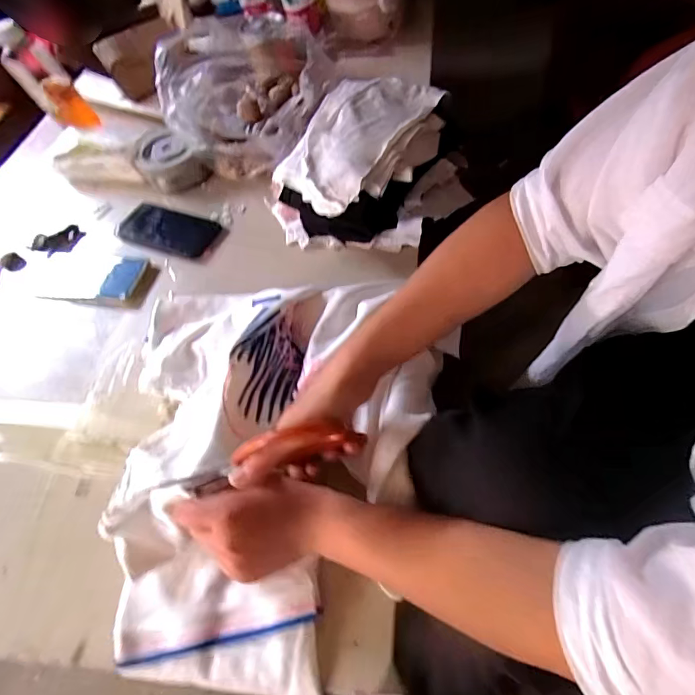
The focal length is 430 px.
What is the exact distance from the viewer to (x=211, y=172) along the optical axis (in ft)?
2.249

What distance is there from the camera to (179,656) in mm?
429

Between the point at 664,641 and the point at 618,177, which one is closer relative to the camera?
the point at 664,641

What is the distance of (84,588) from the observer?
1.582ft

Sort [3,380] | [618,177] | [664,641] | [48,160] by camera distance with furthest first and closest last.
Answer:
[48,160], [3,380], [618,177], [664,641]

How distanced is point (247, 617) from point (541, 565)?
265mm

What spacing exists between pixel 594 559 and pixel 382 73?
2.913 ft

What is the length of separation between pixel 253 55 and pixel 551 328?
79.8cm

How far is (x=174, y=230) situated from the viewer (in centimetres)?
66.2

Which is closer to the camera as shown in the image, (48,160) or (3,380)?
(3,380)

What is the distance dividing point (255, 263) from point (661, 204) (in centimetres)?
50.2

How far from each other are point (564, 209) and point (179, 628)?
483 millimetres

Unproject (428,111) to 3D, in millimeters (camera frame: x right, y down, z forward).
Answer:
(115, -333, 554)

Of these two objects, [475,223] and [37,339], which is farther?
[37,339]

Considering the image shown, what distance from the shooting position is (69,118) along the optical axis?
0.764m

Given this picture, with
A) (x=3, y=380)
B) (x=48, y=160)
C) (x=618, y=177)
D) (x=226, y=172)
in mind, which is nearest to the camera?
(x=618, y=177)

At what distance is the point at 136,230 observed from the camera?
0.663m

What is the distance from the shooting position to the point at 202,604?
439 mm

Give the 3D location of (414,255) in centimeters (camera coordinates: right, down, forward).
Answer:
(9.6, -13.1, 57.9)

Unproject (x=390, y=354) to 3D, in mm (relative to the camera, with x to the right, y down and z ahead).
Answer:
(40, 3, 371)

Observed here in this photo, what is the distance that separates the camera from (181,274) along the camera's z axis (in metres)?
0.627

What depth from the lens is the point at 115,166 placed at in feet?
2.364

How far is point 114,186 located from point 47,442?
16.40 inches
